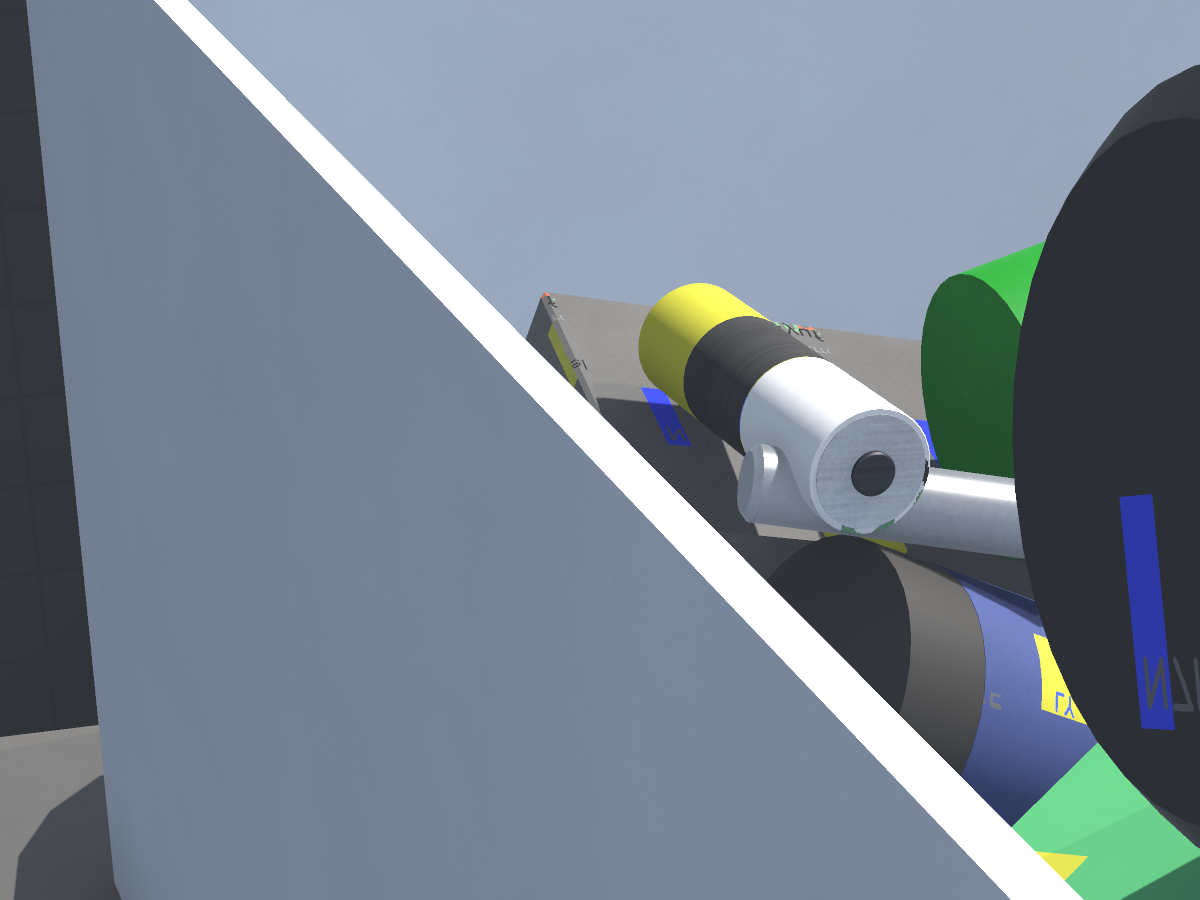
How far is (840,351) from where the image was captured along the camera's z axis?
550mm

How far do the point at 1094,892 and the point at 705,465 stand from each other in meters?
0.140

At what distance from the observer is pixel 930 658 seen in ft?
1.449

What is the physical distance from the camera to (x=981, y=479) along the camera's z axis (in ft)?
1.510

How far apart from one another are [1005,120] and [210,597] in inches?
9.36

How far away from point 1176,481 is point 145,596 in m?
0.252

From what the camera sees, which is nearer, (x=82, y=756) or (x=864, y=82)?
(x=864, y=82)

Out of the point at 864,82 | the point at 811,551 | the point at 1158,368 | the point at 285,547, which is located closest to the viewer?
the point at 1158,368

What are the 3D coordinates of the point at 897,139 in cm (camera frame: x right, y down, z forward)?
(6.3, -6.6, 61.1)

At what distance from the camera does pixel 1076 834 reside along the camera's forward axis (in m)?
0.396

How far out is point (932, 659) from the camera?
0.442 metres

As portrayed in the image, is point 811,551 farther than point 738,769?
Yes

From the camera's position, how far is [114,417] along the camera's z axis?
0.520 m

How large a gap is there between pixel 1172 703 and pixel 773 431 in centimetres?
14.9

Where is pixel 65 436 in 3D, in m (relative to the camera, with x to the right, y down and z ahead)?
(-0.187, -0.005, 1.010)

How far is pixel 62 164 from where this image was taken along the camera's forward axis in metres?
0.529

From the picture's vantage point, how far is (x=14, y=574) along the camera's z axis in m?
1.026
